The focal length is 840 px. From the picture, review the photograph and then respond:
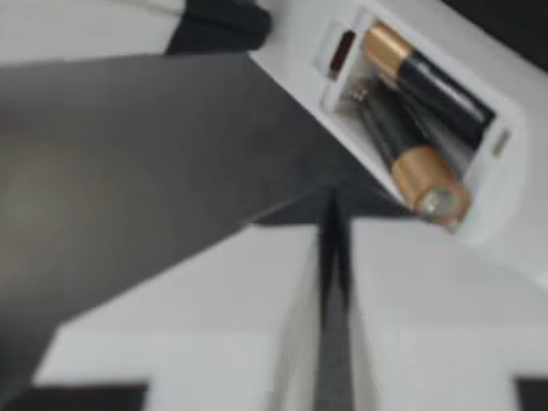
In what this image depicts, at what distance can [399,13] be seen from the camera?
222mm

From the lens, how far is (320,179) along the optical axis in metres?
0.285

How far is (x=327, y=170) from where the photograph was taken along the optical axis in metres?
0.283

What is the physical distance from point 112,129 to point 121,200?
0.117ft

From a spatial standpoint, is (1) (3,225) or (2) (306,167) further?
(1) (3,225)

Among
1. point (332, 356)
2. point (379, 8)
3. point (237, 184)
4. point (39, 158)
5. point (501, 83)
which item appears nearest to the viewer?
point (501, 83)

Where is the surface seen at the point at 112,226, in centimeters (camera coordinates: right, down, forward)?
(-7.9, 1.0, 41.2)

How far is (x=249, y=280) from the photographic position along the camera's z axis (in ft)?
0.267

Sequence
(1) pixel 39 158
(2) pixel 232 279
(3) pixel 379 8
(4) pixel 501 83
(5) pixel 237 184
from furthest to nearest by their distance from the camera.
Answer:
1. (1) pixel 39 158
2. (5) pixel 237 184
3. (3) pixel 379 8
4. (4) pixel 501 83
5. (2) pixel 232 279

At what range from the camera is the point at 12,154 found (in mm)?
517

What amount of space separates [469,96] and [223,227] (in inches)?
5.89

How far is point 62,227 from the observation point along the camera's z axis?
1.506ft

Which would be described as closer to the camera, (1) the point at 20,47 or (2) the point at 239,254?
(2) the point at 239,254

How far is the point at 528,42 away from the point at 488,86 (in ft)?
0.101

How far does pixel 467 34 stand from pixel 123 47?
9.4 cm

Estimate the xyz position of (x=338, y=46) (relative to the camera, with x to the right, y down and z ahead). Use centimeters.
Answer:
(1.9, -4.6, 24.3)

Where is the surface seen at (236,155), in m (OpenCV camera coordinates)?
(-0.014, -0.019, 0.325)

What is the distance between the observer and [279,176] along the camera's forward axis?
30.3 centimetres

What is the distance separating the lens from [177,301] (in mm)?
77

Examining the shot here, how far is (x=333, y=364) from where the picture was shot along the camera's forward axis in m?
0.280

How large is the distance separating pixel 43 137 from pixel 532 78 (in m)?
0.336

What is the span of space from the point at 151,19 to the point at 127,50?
1.1 centimetres
